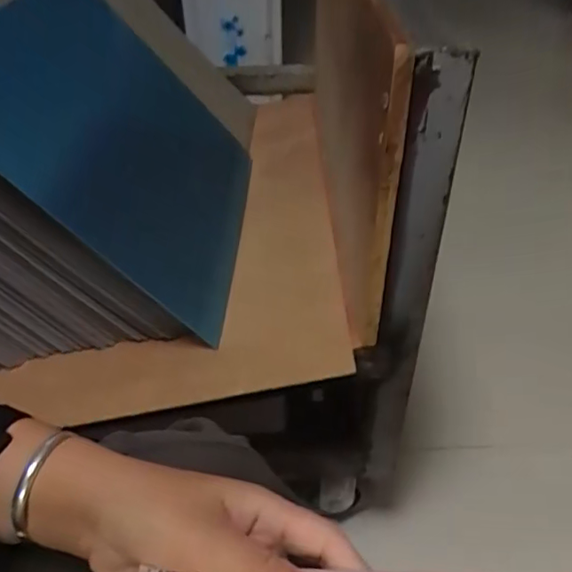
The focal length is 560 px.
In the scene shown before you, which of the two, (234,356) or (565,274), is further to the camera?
(565,274)

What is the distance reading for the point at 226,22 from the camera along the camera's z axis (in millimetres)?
1386

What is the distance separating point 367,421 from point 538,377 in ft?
2.17

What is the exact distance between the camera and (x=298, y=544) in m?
0.27

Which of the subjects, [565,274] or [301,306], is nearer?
[301,306]

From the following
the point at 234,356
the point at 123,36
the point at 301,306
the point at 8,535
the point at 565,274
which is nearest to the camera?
the point at 8,535

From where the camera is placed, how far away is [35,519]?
0.28 m

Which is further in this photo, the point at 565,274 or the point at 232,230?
the point at 565,274

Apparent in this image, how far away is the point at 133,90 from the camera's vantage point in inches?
29.44

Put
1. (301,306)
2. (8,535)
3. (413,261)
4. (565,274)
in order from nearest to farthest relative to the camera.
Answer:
(8,535), (413,261), (301,306), (565,274)

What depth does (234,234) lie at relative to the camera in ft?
2.60

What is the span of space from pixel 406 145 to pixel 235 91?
569 mm

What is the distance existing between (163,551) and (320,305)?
1.063 ft

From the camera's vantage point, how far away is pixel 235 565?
0.24m

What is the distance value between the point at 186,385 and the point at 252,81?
504 millimetres

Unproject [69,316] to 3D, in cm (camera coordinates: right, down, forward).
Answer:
(-21.3, 3.0, 55.1)

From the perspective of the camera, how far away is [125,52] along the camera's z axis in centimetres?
71.4

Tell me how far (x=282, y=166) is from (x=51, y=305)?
355 mm

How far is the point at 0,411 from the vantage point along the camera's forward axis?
305 mm

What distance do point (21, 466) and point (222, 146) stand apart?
551 mm

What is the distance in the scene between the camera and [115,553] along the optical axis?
263 millimetres

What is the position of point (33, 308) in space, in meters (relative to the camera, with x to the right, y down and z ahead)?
(-0.246, 0.022, 0.544)

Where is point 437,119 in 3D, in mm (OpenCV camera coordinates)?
(98, -108, 362)
